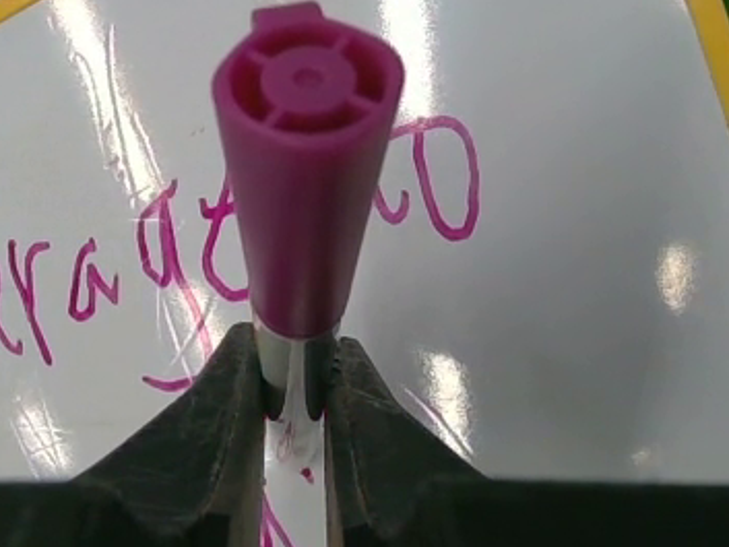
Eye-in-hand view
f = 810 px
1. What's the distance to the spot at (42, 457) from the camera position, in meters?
Approx. 0.230 meters
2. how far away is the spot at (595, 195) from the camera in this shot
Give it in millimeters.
Approx. 169 millimeters
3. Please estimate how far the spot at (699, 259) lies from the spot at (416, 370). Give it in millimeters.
Approx. 65 millimeters
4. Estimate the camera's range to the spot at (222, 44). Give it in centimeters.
Approx. 18.5 centimeters
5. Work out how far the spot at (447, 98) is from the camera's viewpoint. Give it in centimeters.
Approx. 17.3 centimeters
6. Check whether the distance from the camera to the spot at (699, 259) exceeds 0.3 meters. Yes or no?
No
